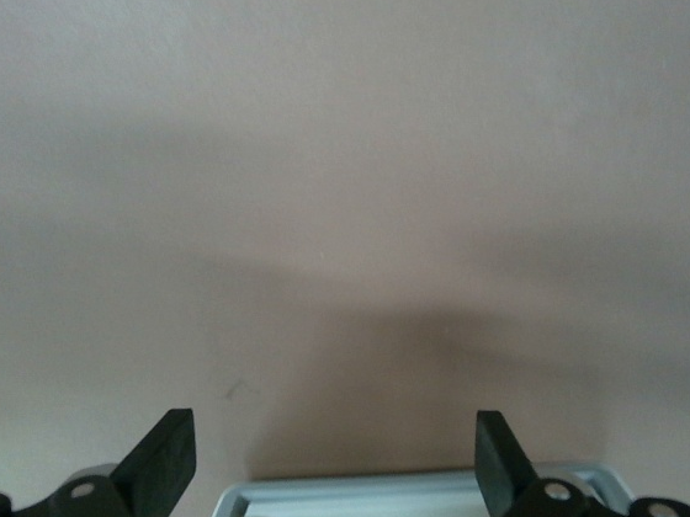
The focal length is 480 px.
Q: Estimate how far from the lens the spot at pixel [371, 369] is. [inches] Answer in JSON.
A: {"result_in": 13.0}
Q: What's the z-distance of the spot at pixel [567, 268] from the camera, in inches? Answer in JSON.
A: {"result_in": 11.7}
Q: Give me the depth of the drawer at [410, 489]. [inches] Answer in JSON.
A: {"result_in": 13.5}
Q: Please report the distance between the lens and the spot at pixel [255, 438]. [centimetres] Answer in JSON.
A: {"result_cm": 35.5}
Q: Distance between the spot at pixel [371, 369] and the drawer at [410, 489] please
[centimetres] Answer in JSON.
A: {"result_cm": 9.6}
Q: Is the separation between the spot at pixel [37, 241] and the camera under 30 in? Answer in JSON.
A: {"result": true}
